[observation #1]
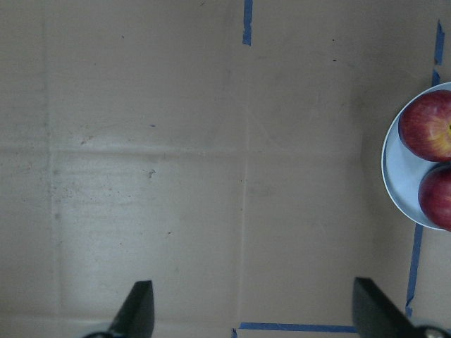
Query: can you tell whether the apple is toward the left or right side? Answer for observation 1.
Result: right
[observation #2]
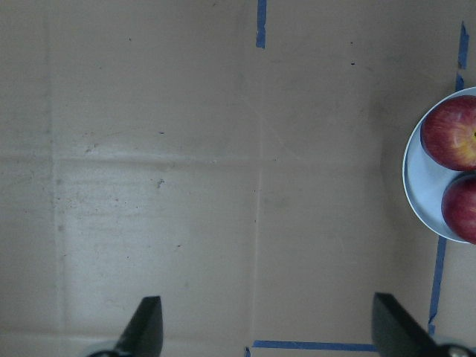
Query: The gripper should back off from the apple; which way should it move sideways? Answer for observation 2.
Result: left
